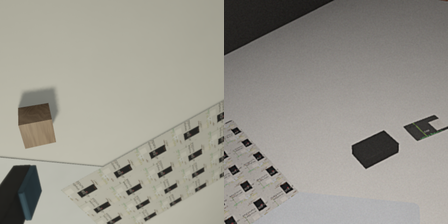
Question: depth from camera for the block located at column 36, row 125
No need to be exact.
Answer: approximately 0.20 m

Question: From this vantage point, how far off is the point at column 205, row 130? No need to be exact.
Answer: approximately 0.33 m

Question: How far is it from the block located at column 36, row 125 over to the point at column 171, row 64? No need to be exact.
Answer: approximately 0.15 m

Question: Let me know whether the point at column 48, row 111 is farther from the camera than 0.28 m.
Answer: no

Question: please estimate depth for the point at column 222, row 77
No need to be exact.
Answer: approximately 0.28 m

